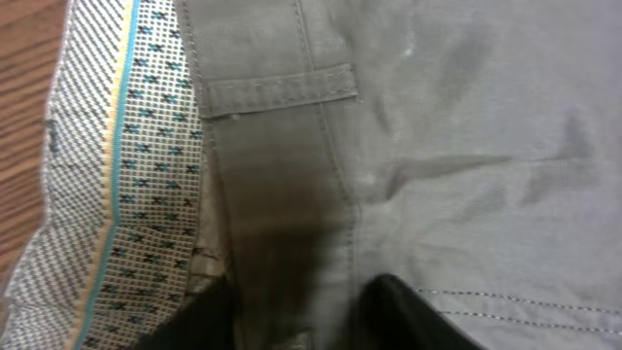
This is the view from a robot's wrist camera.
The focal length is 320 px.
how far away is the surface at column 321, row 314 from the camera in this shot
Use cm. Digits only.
10
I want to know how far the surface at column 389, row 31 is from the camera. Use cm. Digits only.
11
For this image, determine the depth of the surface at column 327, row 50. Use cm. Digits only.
11
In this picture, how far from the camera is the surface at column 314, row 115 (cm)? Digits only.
10
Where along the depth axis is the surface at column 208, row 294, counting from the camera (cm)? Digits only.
8
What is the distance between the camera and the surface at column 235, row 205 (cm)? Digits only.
10
